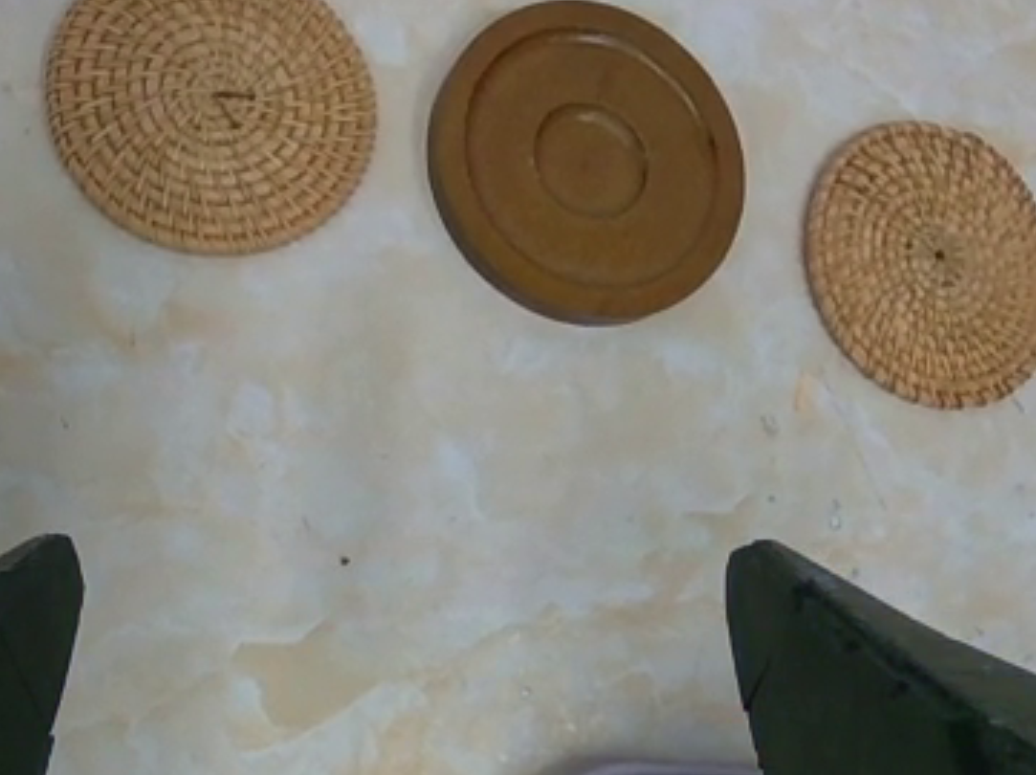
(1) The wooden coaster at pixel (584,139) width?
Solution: 10.7 cm
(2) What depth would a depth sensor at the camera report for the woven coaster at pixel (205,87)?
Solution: 33.9 cm
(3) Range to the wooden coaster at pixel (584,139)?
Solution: 36.9 cm
